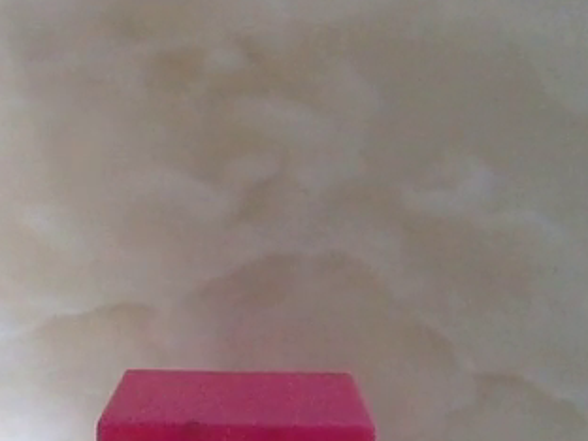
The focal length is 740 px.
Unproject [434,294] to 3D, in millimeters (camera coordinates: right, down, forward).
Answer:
(21, 12, 116)

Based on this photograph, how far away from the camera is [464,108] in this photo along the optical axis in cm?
11.4

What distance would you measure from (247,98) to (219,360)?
0.134 feet

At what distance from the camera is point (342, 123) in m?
0.11

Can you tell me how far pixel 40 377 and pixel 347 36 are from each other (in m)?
0.07

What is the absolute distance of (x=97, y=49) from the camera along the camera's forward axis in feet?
0.37

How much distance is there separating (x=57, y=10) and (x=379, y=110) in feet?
0.17

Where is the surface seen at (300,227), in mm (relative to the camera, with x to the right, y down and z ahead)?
(1, 1, 115)

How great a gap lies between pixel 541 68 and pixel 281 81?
0.04 metres

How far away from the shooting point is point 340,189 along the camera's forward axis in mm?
115

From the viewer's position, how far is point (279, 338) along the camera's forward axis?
0.12 metres

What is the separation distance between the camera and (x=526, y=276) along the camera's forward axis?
11.6 cm

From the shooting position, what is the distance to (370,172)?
11.5 cm

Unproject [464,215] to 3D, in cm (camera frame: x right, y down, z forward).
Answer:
(2.6, -0.1, 11.5)

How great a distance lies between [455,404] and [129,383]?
5.2 cm

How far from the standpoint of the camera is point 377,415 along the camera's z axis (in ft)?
0.39

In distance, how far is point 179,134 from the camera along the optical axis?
114 mm
